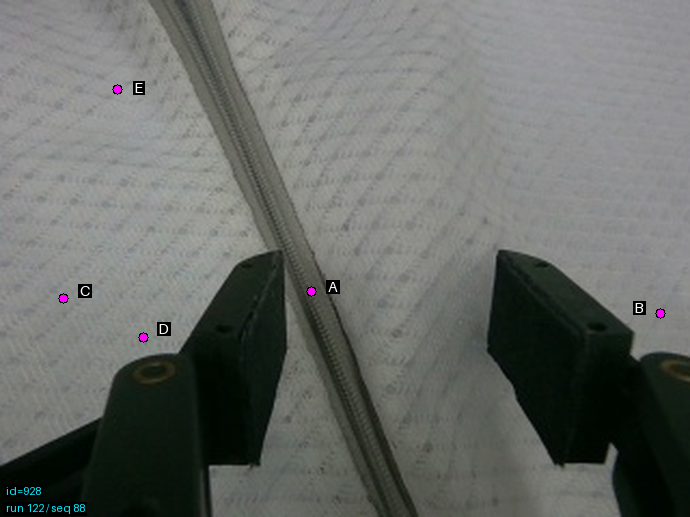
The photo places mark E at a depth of 13.2 centimetres.
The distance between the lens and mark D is 11.2 centimetres.
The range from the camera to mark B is 12.9 centimetres.
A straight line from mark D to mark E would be 7.1 centimetres long.
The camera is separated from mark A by 11.9 centimetres.
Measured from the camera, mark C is 11.1 centimetres away.
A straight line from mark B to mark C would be 15.6 centimetres long.
